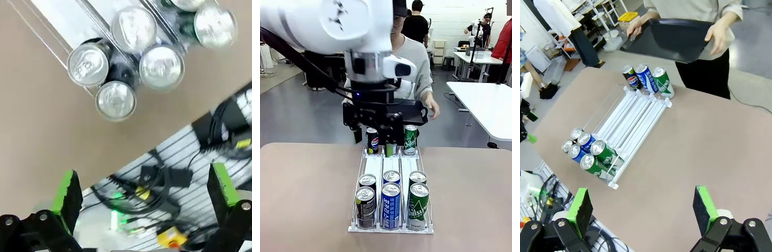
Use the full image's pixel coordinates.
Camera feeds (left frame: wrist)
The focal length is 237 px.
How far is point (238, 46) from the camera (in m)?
0.386
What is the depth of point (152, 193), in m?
0.658
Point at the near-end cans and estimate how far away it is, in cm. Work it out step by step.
Location: (133, 28)
Opposite edges: (116, 40), (153, 17)
Apparent size = √((153 − 116)² + (40 − 17)²) = 44 px
Actual size ≈ 4.8 cm
Depth = focal length × actual size ÷ apparent size = 237 × 4.8 ÷ 44 = 25.9 cm
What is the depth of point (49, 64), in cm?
40.9
